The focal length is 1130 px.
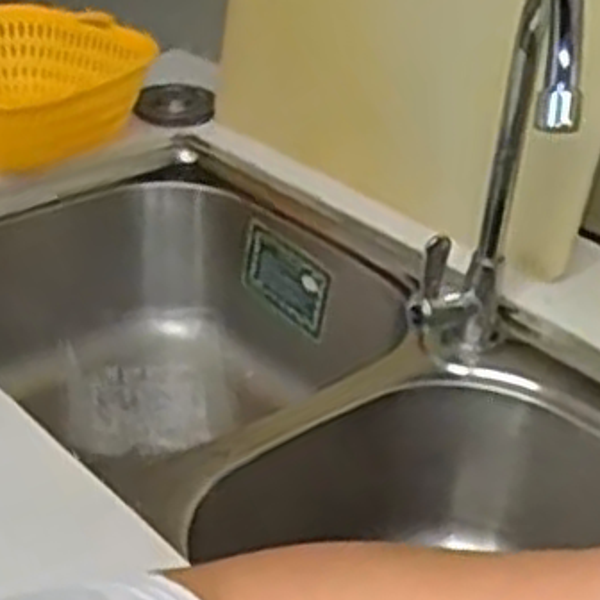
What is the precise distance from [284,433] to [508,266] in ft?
0.73

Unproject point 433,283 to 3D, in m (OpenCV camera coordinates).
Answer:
(0.094, -0.012, 0.819)

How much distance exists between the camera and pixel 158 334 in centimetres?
115.8

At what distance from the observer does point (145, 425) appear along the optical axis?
1102 mm

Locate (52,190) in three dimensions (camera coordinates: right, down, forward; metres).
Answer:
(-0.239, -0.106, 1.089)

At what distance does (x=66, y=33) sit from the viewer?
1289 millimetres

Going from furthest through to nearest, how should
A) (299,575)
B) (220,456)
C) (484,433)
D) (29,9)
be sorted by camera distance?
(29,9), (484,433), (220,456), (299,575)

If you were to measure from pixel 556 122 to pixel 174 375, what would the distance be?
1.870ft

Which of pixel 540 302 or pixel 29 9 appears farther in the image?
pixel 29 9

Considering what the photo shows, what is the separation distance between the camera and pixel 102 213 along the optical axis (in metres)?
1.12

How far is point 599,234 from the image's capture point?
96.0 centimetres

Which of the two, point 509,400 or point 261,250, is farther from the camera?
point 261,250

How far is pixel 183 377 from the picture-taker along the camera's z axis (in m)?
1.09

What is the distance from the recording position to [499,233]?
0.82 m

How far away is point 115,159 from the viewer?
114.3cm

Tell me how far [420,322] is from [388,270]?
0.20 meters

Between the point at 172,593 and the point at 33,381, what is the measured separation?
0.78 m

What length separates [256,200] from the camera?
110.4 cm

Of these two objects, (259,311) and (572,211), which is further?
(259,311)

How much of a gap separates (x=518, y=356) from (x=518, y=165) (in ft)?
0.49

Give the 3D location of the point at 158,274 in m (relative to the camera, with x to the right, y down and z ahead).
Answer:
(-0.145, -0.026, 1.149)

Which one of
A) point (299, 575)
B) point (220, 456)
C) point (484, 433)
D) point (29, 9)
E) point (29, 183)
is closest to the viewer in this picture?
point (299, 575)

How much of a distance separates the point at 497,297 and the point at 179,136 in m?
0.47
